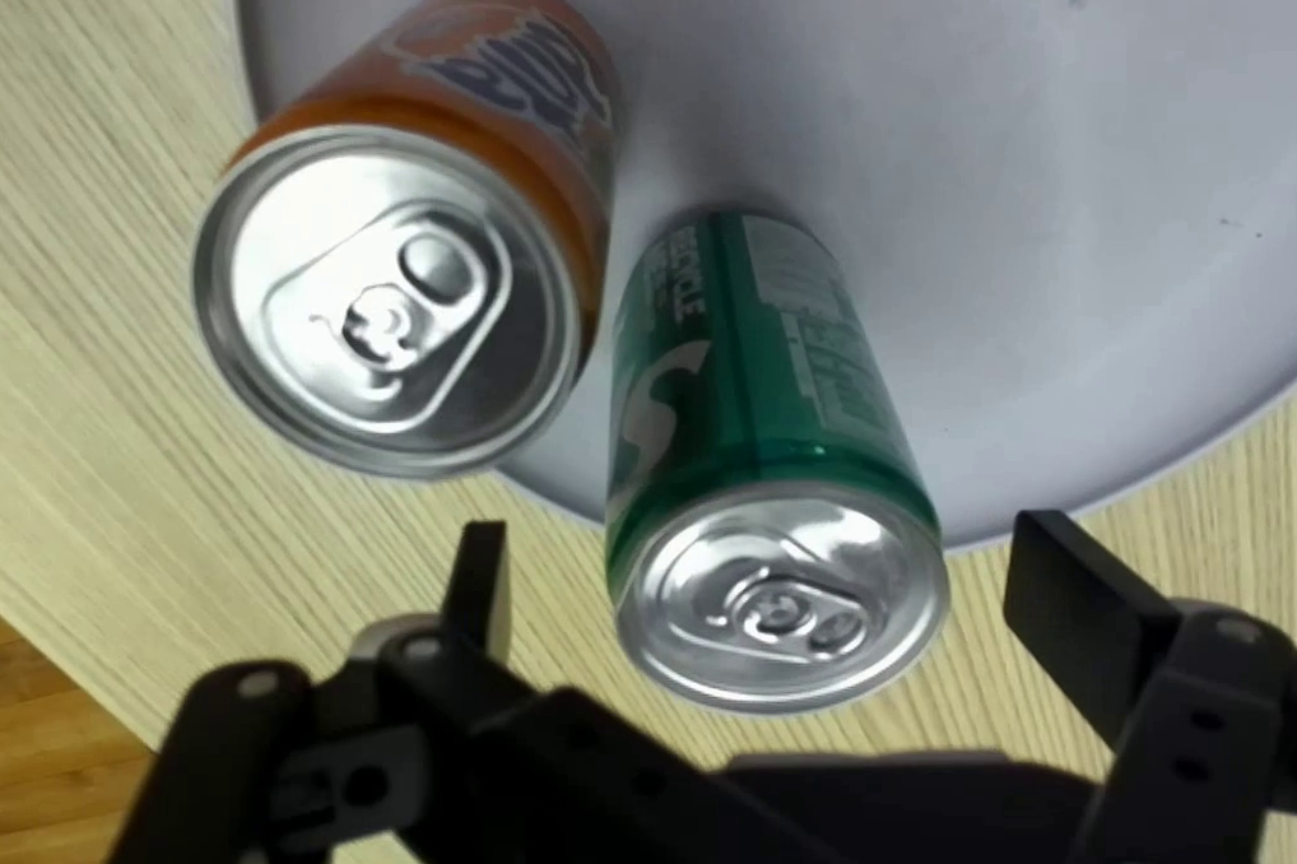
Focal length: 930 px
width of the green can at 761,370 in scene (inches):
2.0
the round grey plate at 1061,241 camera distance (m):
0.220
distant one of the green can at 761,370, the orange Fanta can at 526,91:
green can
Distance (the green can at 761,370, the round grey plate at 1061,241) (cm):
10.9
